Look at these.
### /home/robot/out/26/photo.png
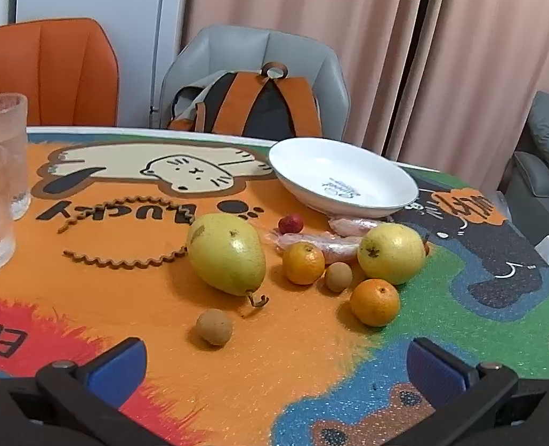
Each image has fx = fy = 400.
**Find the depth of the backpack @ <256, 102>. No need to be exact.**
90 centimeters

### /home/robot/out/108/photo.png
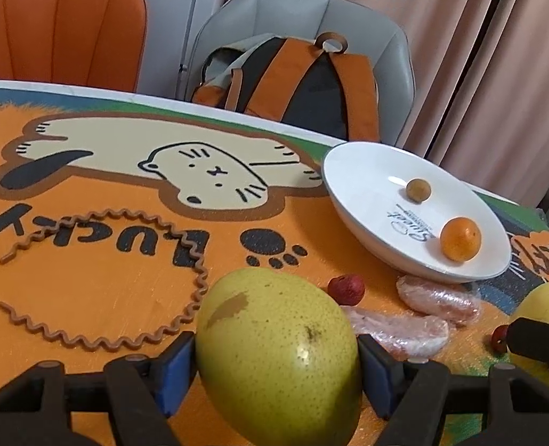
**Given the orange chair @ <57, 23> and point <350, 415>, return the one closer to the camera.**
Point <350, 415>

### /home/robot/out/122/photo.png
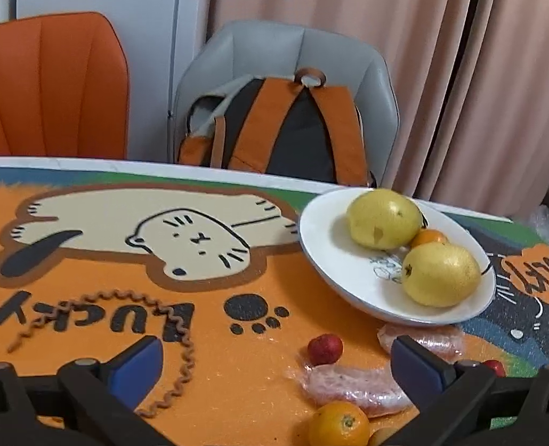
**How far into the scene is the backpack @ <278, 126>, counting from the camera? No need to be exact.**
73 centimeters

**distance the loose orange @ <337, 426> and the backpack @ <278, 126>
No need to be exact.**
60 centimeters

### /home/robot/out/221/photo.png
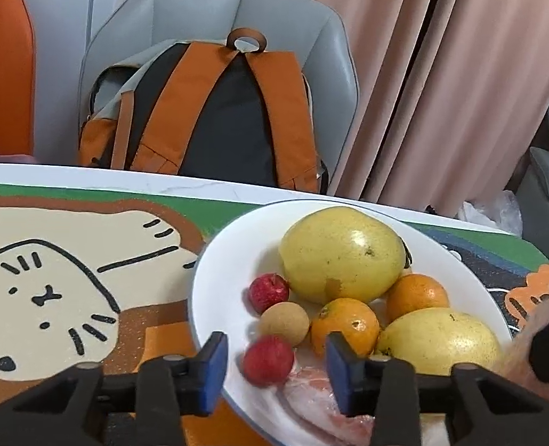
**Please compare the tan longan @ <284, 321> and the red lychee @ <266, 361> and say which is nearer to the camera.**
The red lychee

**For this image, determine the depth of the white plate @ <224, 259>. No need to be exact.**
23 centimeters

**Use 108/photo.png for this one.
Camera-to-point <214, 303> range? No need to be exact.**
14 centimeters

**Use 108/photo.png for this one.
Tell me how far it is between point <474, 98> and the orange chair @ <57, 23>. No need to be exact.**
156 centimeters

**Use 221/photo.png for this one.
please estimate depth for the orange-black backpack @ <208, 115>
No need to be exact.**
55 centimeters

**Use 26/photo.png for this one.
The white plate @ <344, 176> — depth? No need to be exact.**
58 centimeters

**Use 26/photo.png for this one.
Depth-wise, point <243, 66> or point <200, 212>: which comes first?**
Point <200, 212>

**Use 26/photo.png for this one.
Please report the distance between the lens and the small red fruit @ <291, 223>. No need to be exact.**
42 centimeters

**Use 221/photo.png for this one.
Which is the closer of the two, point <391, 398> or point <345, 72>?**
Point <391, 398>

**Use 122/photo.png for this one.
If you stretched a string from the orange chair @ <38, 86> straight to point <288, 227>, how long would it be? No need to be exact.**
81 centimeters

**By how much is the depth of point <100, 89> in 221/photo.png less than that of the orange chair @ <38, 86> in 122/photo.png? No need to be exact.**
27 centimeters

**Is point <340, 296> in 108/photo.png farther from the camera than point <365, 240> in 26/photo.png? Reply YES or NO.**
NO

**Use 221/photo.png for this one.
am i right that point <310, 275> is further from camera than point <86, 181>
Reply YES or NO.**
NO

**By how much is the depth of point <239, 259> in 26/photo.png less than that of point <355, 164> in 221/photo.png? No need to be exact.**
130 centimeters

